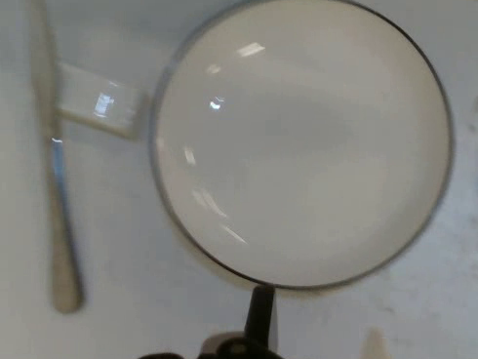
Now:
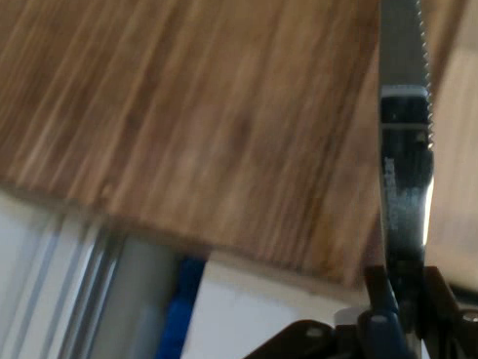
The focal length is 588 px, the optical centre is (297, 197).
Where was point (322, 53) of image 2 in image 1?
out of view
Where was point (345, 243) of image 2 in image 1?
out of view
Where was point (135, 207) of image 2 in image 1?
out of view
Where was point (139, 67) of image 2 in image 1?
out of view
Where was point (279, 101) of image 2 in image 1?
out of view
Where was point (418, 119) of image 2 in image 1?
moved
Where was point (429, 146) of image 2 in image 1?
moved
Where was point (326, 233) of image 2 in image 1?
out of view
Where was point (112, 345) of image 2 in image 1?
out of view
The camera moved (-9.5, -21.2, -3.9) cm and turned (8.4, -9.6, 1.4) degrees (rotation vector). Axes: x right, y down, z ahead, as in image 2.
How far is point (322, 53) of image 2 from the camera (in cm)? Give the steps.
In image 1: out of view, so can't triangulate
Estimated depth ≈ 43.4 cm
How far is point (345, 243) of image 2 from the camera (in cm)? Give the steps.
In image 1: out of view, so can't triangulate
Estimated depth ≈ 38.7 cm
